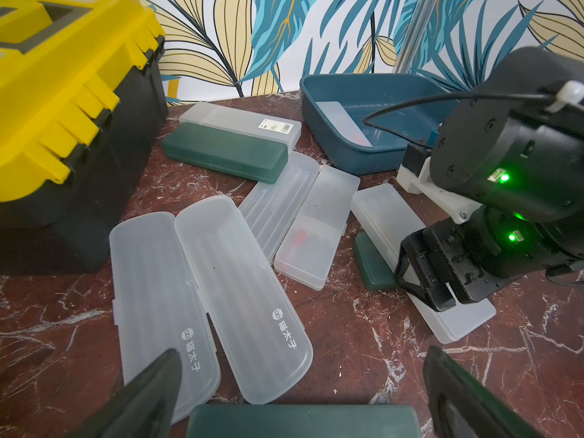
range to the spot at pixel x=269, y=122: 443 millimeters
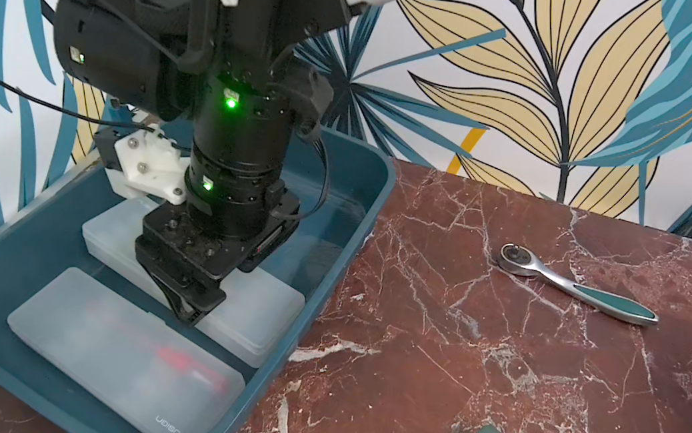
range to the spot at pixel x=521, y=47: 541 millimeters
